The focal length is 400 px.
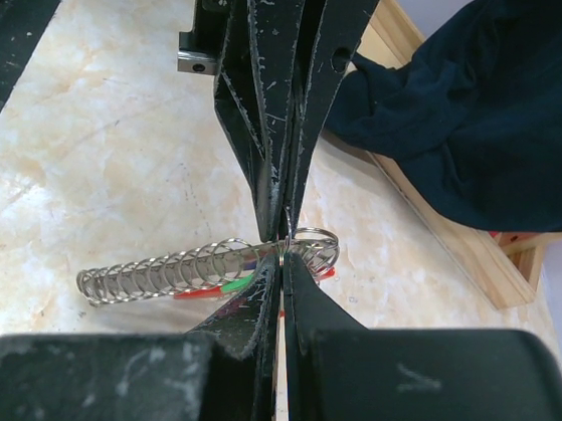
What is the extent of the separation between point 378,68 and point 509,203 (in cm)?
19.8

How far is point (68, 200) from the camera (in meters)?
0.274

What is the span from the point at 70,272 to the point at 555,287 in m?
0.648

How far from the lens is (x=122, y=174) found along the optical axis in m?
0.302

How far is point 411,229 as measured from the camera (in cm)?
46.7

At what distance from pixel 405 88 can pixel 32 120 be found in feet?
1.113

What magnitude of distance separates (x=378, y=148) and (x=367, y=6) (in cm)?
29.4

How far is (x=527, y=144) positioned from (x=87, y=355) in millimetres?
415

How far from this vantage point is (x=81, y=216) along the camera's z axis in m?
0.274

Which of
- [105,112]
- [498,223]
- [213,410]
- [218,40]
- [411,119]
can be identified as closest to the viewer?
[213,410]

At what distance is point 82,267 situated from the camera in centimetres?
26.1

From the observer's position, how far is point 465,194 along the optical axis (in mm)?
417

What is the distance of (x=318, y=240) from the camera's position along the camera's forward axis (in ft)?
0.591

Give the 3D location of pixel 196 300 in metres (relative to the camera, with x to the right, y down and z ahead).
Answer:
(-0.062, 0.067, 0.293)

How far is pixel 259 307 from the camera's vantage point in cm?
9.4

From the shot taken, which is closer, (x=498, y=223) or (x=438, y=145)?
(x=498, y=223)

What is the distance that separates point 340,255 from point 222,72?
0.250 metres

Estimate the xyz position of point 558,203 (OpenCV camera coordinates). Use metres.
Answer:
(0.251, -0.006, 0.343)

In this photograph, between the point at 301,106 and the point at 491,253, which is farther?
the point at 491,253

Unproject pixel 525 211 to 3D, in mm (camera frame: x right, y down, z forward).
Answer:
(233, 1, 364)

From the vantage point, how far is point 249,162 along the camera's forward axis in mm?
188

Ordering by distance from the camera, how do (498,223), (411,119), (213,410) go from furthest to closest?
(411,119) > (498,223) > (213,410)

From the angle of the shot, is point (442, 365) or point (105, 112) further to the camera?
point (105, 112)
